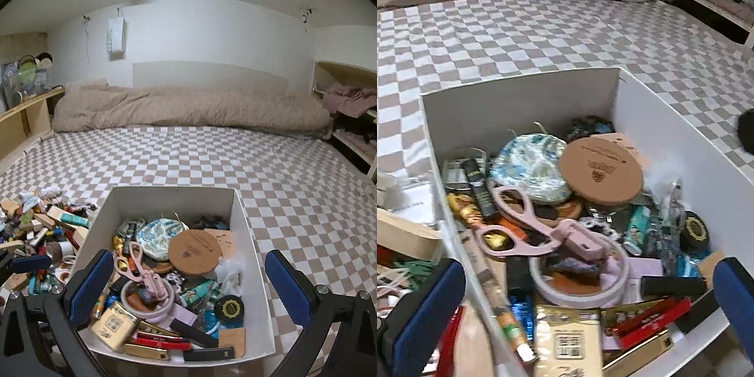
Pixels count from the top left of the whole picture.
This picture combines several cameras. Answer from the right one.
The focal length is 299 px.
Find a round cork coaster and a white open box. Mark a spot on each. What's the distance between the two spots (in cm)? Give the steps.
Round cork coaster: at (602, 173), depth ≈ 32.7 cm
White open box: at (641, 115), depth ≈ 37.8 cm
Offset across the image ≈ 9.3 cm
Depth offset = 37.8 - 32.7 = 5.1 cm
Straight-line distance = √(offset across the image² + depth offset²) = √(9.3² + 5.1²) = 10.6 cm
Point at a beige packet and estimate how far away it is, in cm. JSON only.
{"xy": [568, 348], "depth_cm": 20.6}
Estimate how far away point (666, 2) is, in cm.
115.4
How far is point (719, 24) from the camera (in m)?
1.09
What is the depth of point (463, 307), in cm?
22.7
